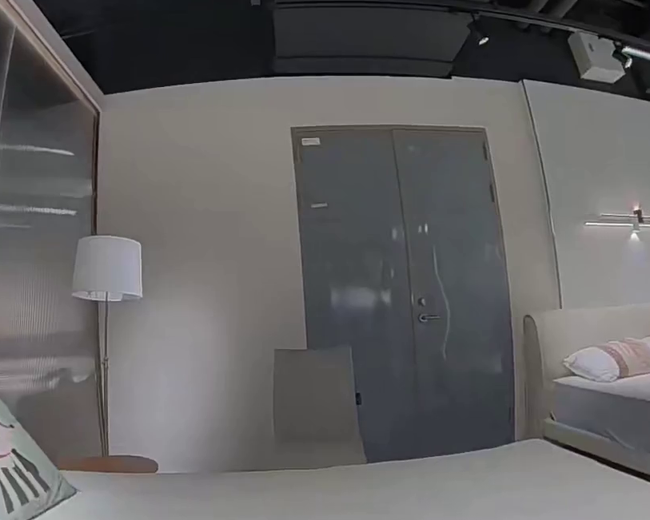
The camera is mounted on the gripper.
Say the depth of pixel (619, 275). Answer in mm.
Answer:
3188 mm
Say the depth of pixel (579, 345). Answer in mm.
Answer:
2800 mm
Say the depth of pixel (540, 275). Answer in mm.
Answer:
3136 mm
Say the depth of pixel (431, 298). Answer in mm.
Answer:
3015 mm
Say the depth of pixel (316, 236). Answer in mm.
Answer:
2988 mm
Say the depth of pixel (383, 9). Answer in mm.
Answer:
2533 mm
